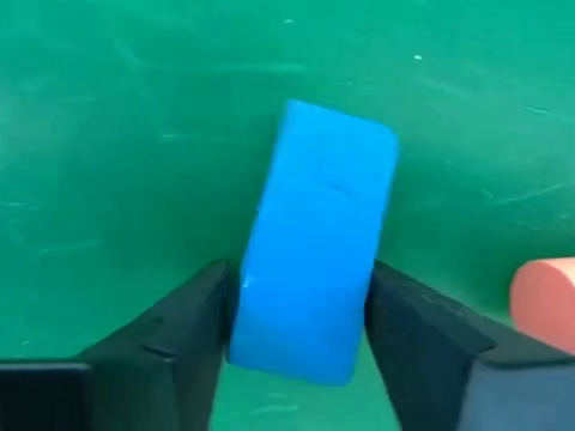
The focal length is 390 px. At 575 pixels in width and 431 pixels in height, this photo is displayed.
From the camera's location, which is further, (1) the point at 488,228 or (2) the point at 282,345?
(1) the point at 488,228

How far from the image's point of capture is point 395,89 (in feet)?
0.325

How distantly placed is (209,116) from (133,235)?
0.039 m

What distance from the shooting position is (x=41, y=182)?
100 millimetres

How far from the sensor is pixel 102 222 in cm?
10.3

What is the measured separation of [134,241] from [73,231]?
0.017 metres

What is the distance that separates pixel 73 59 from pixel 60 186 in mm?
33

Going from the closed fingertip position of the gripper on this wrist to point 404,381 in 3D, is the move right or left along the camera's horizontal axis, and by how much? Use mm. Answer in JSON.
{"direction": "right", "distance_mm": 19}

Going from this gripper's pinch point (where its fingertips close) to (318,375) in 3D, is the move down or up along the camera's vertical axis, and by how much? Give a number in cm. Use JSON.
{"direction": "down", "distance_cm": 1.8}

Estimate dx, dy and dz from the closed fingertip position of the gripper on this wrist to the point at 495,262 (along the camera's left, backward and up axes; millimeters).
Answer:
(-55, -4, 4)

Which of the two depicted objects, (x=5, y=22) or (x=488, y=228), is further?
(x=488, y=228)

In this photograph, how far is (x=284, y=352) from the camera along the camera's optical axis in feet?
0.290

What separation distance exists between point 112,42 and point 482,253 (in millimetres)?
113

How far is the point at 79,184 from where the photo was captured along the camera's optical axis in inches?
3.95

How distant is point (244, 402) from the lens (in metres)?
0.122

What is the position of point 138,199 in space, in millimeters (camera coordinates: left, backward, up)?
(40, -102, 4)

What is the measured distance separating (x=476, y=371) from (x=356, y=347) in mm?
36

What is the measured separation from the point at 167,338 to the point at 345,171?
5.4 centimetres

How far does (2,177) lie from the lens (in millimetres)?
99

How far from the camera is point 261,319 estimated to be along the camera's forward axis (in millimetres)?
88

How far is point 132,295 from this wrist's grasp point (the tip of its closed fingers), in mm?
49

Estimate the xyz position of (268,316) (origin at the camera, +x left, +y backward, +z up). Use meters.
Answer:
(0.004, -0.089, -0.023)

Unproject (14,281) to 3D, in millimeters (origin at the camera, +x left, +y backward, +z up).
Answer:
(78, -107, -19)

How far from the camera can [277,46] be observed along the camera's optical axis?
94 mm
